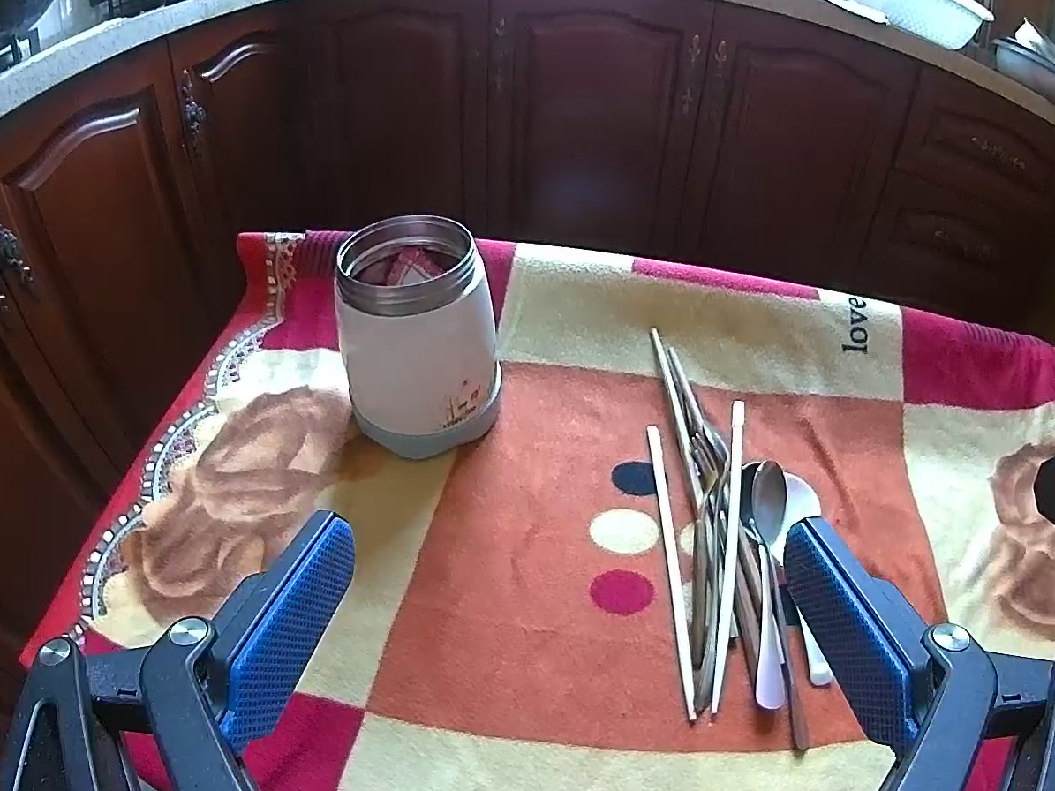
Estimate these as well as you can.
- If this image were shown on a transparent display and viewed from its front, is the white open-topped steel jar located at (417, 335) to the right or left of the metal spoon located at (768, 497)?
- left
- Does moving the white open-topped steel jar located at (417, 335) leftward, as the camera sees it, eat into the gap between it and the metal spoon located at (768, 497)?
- no
